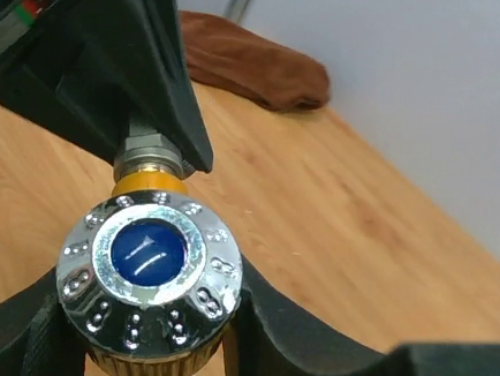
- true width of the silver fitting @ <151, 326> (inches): 1.5
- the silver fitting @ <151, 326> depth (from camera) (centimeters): 9.7
